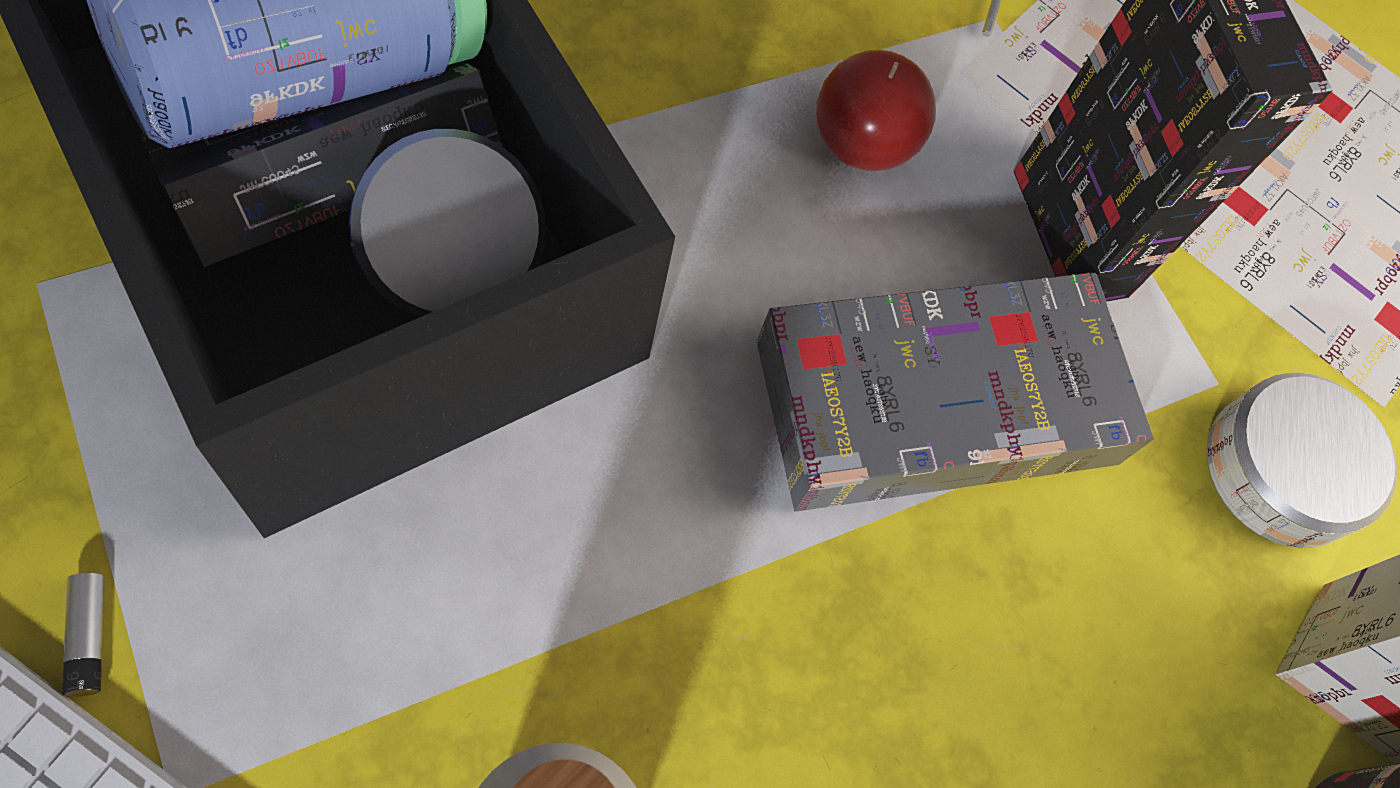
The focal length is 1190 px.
| the can at 1301,461 distance from viewpoint | 585 mm |
| closer to viewer point 1056,171 vs the box at 1164,131 | the box at 1164,131 |
| estimated 3D distance, the can at 1301,461 to the box at 1164,131 | 181 mm |
| straight-line distance point 1315,661 to point 1056,171 | 271 mm |
| nearest pick (point 91,182, point 871,352) | point 91,182 |
| point 555,155 distance from viewpoint | 549 mm |
| camera depth of point 464,170 | 523 mm |
| point 810,319 z distance from camera | 575 mm |
